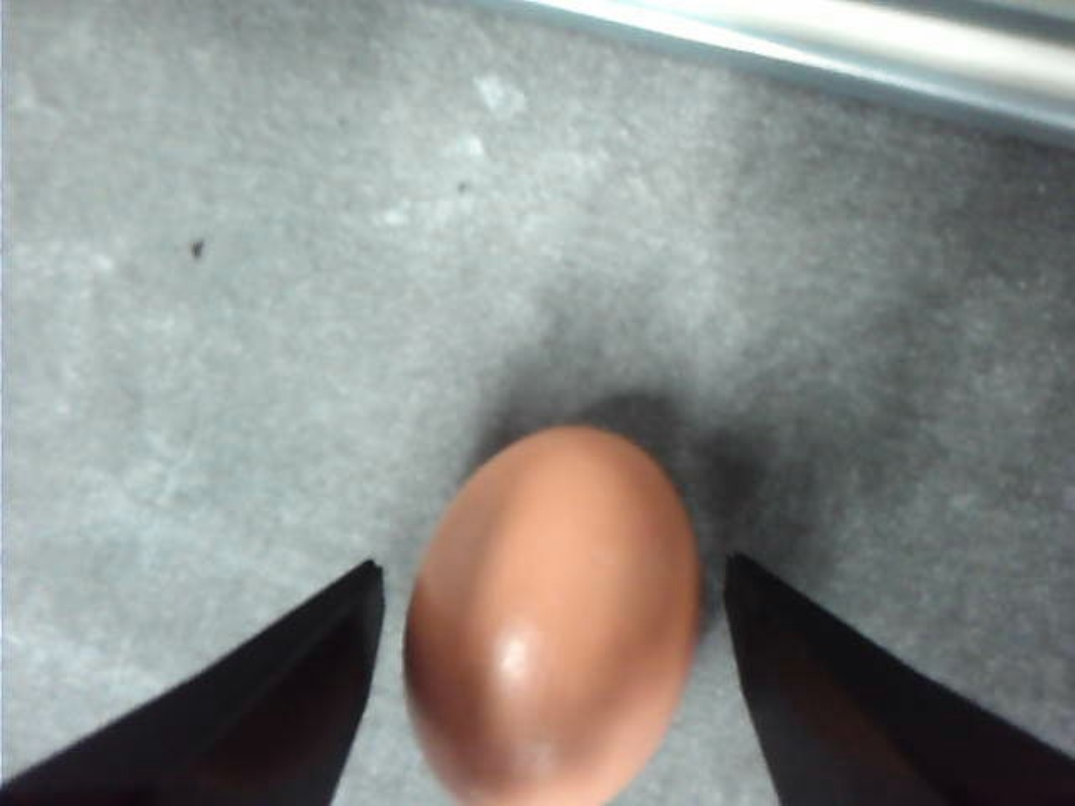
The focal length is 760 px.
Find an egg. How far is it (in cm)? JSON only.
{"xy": [550, 638], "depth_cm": 10.0}
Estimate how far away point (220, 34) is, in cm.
15.8
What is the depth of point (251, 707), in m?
0.080
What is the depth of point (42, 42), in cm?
16.7
